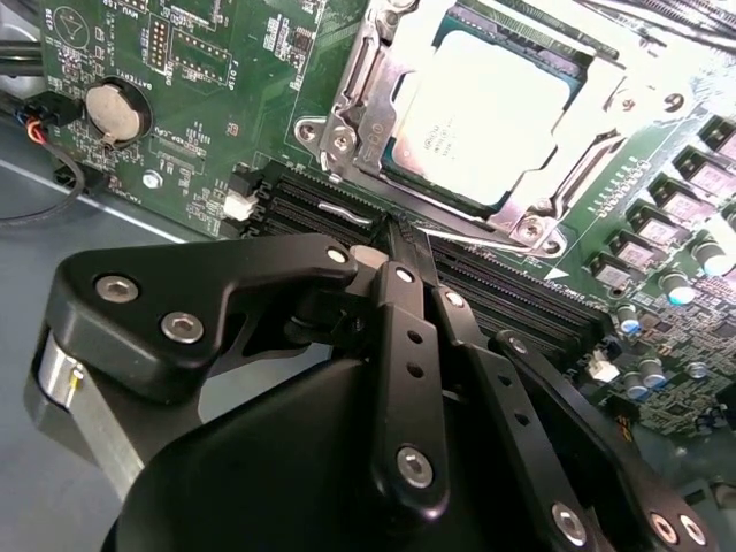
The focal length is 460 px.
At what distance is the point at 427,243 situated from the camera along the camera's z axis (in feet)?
0.505

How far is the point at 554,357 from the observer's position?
18.7 cm

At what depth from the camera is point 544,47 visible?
0.122m

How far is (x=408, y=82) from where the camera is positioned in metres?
0.133

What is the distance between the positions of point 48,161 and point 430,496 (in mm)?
206

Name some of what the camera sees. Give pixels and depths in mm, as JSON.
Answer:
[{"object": "motherboard", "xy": [174, 173], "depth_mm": 177}, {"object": "cpu", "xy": [489, 109], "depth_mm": 131}]

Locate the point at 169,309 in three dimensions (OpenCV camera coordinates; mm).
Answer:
(-33, 6, 76)

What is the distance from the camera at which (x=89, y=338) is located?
0.070 m

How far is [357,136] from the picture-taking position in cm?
14.8

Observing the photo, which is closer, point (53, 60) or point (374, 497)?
point (374, 497)

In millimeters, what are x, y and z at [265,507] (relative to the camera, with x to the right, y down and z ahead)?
(-13, 30, 58)

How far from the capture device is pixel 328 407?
0.078 meters

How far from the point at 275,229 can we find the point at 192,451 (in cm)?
12.4

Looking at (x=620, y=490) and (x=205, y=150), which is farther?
(x=205, y=150)

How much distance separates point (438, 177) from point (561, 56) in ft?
0.157

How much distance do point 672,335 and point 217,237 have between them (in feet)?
0.614

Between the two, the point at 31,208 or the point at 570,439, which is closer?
the point at 570,439

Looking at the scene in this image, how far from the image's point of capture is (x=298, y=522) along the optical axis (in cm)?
5.9
